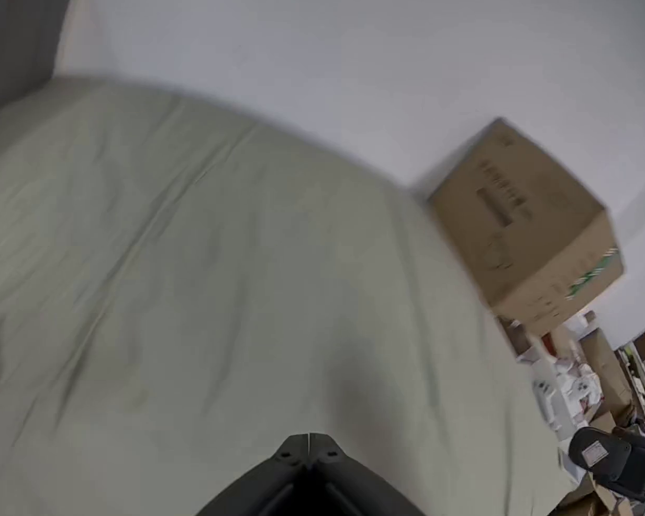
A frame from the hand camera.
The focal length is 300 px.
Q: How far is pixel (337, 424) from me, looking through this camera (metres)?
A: ~0.304 m
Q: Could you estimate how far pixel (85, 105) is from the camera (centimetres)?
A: ~51.9 cm
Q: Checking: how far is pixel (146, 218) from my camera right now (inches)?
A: ~14.8 in
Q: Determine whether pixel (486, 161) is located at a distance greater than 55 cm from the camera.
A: yes
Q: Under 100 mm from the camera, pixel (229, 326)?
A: no
